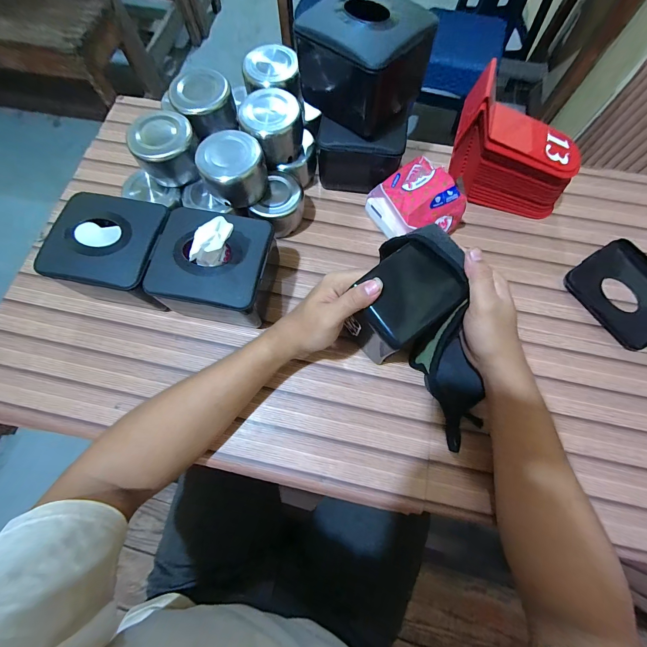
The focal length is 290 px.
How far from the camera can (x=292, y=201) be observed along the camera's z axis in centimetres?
39.8

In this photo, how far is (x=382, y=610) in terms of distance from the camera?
437mm

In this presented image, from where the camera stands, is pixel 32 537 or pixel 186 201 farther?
pixel 186 201

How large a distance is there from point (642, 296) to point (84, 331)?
2.496ft

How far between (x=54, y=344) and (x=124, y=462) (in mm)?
229

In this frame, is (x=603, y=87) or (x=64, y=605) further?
(x=603, y=87)

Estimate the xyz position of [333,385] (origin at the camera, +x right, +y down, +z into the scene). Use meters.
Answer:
(0.013, 0.079, 0.374)

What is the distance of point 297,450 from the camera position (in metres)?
0.351

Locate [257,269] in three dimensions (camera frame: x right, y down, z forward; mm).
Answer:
(-73, -60, 329)

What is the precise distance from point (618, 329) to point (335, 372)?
377 mm

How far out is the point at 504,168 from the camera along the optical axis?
0.394 m

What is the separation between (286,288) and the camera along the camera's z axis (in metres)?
0.414

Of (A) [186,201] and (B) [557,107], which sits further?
(B) [557,107]

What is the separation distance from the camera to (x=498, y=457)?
0.309 m

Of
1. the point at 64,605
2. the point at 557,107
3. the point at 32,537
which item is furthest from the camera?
the point at 557,107

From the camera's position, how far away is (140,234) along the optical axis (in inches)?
13.40

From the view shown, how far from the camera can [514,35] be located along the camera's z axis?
59.69 inches

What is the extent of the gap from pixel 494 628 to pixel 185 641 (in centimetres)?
56.6

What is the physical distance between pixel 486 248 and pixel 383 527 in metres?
0.468

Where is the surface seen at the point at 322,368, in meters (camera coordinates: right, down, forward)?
(-0.001, 0.058, 0.382)

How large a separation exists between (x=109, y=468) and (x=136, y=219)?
0.267m

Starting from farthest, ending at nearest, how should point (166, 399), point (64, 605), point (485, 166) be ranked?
point (485, 166), point (166, 399), point (64, 605)

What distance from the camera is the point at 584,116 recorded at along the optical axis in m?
1.045
